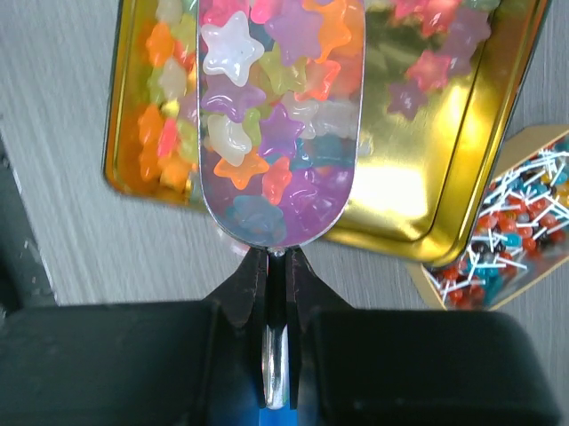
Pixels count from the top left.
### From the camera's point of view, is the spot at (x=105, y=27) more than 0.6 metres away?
no

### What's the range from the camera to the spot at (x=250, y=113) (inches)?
4.7 inches

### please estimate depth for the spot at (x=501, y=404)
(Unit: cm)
2.9 centimetres

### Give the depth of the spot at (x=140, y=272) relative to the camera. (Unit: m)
0.307 metres

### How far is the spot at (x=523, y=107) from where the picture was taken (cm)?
34.1 centimetres

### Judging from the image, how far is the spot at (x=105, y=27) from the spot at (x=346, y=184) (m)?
0.255 metres

